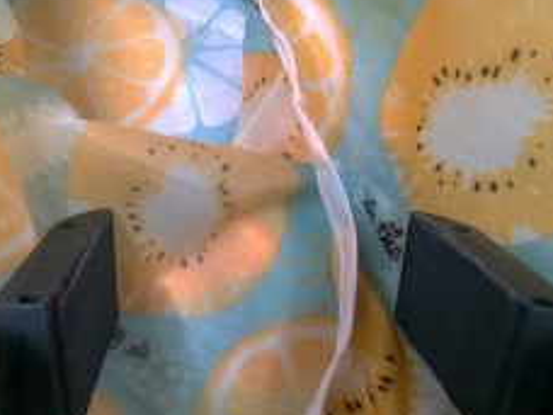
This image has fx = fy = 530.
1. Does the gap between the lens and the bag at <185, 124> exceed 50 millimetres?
Yes
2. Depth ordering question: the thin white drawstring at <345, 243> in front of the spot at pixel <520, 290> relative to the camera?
No
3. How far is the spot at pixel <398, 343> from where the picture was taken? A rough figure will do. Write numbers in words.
One hundred ten millimetres
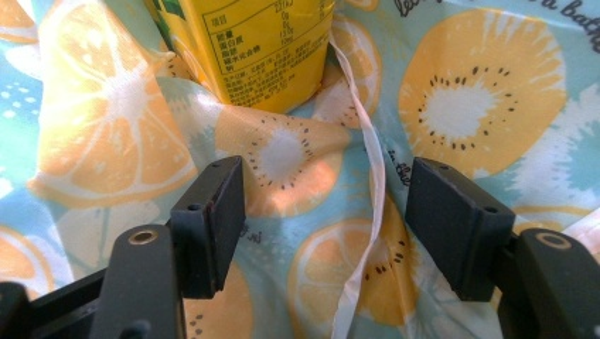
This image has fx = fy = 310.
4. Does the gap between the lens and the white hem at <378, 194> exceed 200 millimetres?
No
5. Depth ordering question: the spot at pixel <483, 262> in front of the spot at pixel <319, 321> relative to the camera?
Yes
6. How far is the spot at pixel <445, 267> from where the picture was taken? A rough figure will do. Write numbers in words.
Eighty-three millimetres
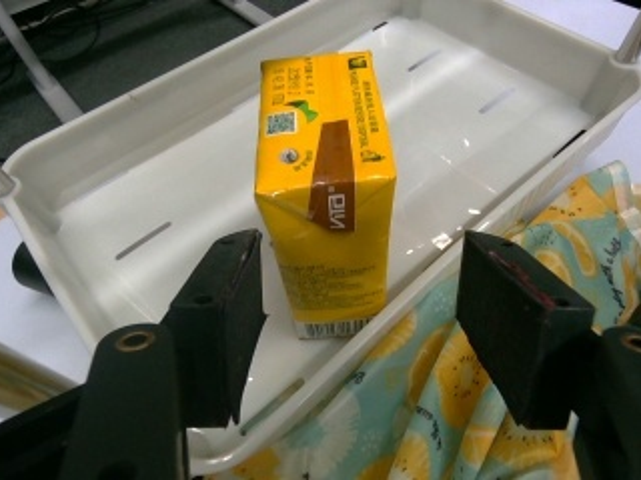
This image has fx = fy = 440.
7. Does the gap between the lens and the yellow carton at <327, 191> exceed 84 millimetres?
Yes
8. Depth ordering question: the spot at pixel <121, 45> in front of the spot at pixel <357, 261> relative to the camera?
No
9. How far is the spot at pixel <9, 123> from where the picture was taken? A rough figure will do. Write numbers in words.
One thousand four hundred forty-two millimetres
